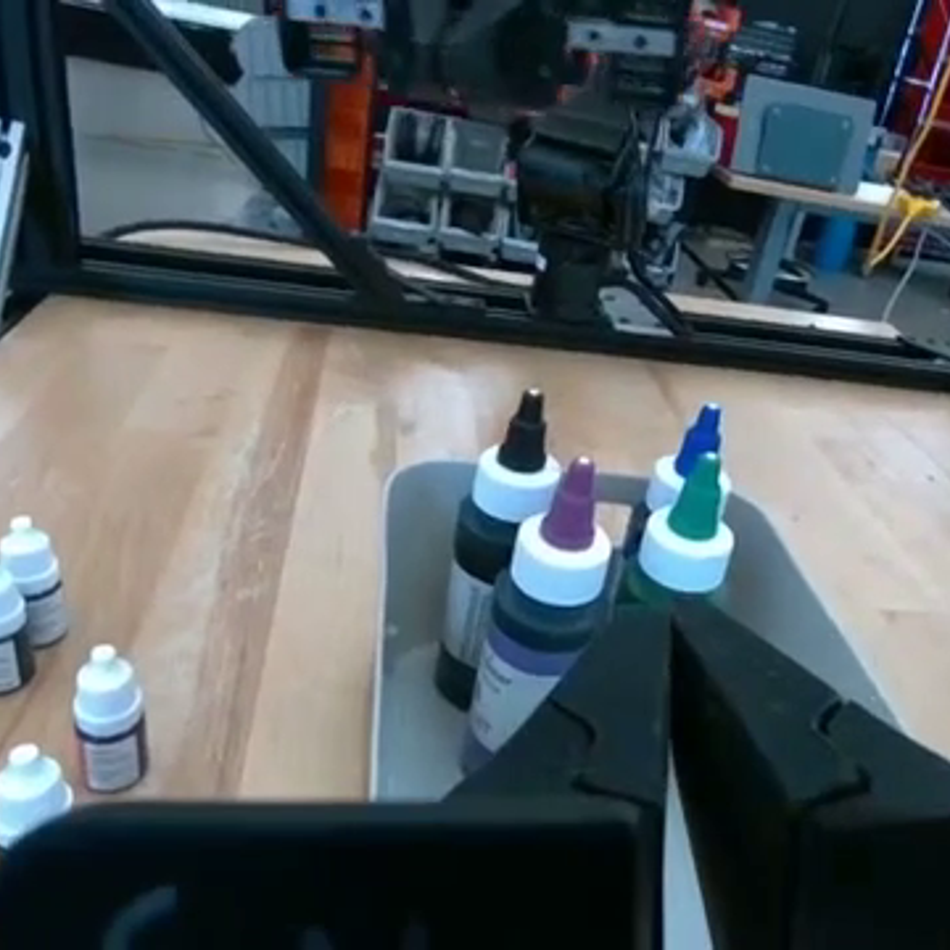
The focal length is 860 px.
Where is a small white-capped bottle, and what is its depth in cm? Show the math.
Location: (25, 544)
Edges: (13, 518), (58, 640)
Size in the image = √((58 − 13)² + (640 − 518)²) = 130 px
True size ≈ 4.6 cm
Distance from the camera = focal length × true size / size in the image = 860 × 4.6 / 130 = 30.4 cm
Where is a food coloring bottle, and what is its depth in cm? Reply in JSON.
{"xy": [515, 476], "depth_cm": 26.6}
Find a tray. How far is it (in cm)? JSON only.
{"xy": [769, 595], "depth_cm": 29.8}
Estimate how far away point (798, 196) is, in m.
2.14
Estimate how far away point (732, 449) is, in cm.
55.1
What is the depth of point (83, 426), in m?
0.43
